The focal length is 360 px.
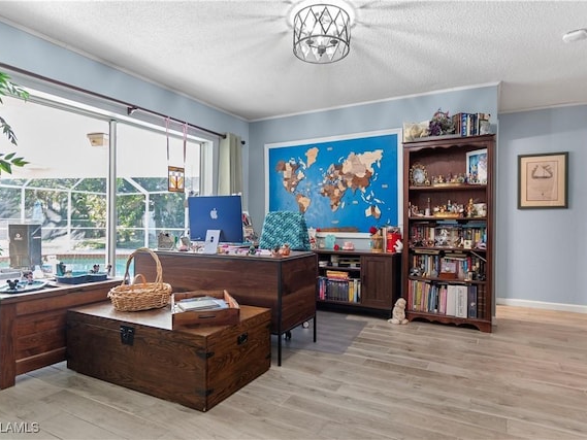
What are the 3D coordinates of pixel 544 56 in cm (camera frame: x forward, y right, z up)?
(317, 223, 146)

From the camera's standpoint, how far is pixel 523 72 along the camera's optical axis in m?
3.52

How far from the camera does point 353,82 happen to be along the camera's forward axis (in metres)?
3.90

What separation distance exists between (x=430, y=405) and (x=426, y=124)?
2830mm

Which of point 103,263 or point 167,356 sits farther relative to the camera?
point 103,263

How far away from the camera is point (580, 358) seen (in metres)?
2.84

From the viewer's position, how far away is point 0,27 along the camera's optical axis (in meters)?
2.68

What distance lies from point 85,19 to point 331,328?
335cm

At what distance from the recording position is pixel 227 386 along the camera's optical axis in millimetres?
2152

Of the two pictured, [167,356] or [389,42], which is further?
[389,42]

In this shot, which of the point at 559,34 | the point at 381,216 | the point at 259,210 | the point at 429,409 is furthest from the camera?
the point at 259,210

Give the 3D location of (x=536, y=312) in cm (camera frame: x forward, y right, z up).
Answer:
(431, 294, -112)

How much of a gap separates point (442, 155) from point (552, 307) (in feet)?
8.05

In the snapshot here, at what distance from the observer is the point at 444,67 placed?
3475 millimetres

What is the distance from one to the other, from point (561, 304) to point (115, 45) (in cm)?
562

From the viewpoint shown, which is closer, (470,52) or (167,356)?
(167,356)

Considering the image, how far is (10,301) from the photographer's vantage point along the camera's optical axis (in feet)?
7.49

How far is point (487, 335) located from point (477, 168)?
5.44 feet

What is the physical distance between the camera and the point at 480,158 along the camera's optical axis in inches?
144

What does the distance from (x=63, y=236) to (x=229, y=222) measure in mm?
1688

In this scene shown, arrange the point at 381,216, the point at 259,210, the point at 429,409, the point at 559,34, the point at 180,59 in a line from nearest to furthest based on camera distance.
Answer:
the point at 429,409, the point at 559,34, the point at 180,59, the point at 381,216, the point at 259,210

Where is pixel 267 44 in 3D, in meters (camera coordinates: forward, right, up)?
(3.05, -0.22, 1.48)

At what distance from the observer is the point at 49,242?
322cm
